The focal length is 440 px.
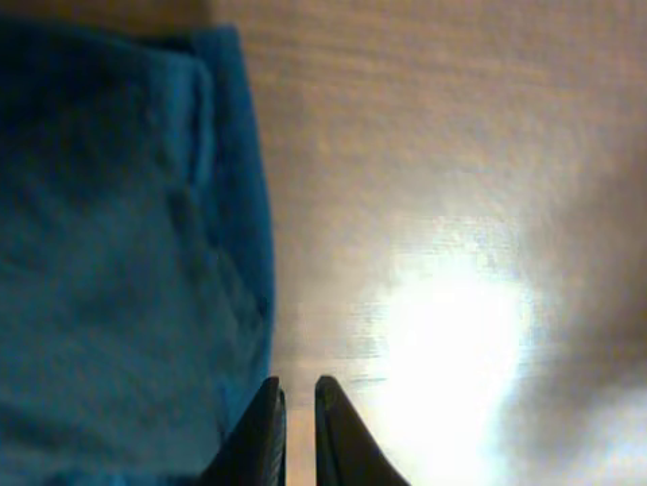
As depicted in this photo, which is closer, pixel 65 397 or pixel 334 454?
pixel 334 454

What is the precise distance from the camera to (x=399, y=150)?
21.0 centimetres

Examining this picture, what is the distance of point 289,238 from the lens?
215mm

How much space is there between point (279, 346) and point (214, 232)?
0.282ft

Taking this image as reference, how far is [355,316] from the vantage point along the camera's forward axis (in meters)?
0.238

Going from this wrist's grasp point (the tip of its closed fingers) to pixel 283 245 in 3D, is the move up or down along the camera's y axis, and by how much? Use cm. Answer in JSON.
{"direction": "up", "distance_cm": 3.3}

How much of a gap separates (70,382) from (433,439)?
0.218 m

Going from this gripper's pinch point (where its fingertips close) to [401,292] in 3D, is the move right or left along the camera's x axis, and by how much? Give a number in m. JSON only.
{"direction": "right", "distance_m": 0.046}

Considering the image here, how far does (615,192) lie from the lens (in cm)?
23.9

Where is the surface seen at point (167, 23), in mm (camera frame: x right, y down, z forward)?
(-63, -88, 173)

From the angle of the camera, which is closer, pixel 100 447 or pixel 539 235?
pixel 100 447

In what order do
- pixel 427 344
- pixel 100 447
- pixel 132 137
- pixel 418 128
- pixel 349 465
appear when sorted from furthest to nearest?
1. pixel 427 344
2. pixel 418 128
3. pixel 100 447
4. pixel 132 137
5. pixel 349 465

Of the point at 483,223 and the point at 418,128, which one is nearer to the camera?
the point at 418,128

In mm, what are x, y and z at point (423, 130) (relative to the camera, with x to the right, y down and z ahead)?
(47, -53, 208)

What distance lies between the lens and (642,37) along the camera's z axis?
21.2 centimetres

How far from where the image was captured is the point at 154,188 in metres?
0.155

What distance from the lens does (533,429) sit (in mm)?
295

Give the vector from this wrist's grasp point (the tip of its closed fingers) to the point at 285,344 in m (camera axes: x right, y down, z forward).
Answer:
(-0.016, 0.021, 0.141)

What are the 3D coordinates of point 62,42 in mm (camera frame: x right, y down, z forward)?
(-93, -71, 150)

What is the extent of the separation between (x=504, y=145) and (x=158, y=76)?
0.162 metres

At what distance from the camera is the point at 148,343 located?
167 millimetres

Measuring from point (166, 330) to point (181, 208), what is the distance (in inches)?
1.90

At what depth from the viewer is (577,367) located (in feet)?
0.922

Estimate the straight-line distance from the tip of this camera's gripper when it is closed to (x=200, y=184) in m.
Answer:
0.102

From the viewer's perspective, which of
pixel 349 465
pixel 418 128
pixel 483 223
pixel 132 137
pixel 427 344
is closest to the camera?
pixel 349 465

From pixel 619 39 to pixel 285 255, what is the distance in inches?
7.42

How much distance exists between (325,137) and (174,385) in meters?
0.126
